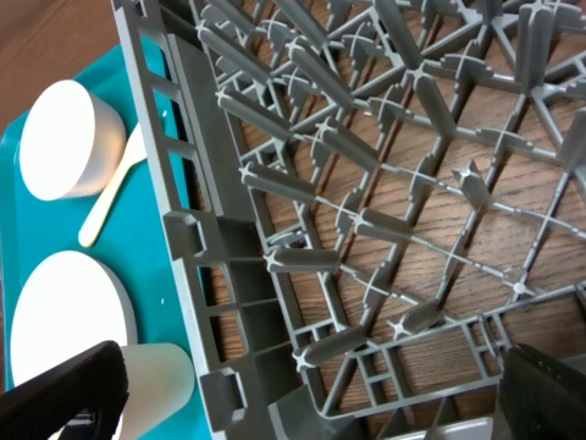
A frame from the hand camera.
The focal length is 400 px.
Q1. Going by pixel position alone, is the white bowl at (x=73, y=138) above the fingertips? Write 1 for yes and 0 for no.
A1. 1

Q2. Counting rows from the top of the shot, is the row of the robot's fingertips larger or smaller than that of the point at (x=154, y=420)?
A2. smaller

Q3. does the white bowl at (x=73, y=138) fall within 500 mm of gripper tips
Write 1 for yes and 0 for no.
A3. 1

